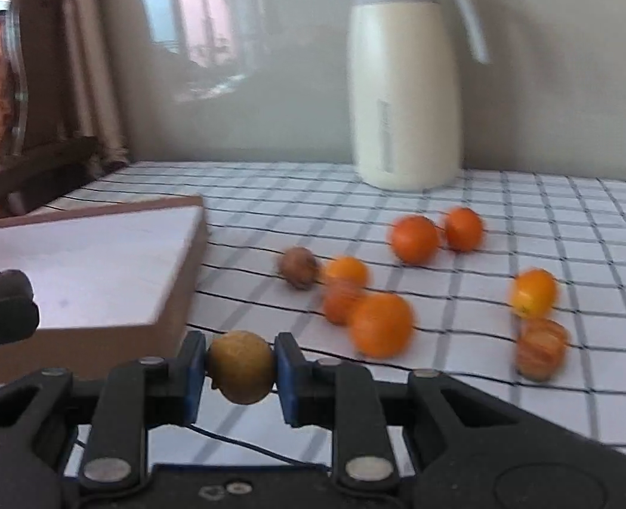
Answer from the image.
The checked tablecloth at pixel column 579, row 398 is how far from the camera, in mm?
~204 millimetres
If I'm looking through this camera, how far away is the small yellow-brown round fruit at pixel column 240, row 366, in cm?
~11.7 centimetres
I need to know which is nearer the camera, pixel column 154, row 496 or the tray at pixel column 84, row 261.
Pixel column 154, row 496
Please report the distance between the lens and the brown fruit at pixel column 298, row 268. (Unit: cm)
~32.2 centimetres
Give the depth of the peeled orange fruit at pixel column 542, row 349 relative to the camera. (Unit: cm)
~21.6 centimetres
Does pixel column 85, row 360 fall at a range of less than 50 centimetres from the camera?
Yes
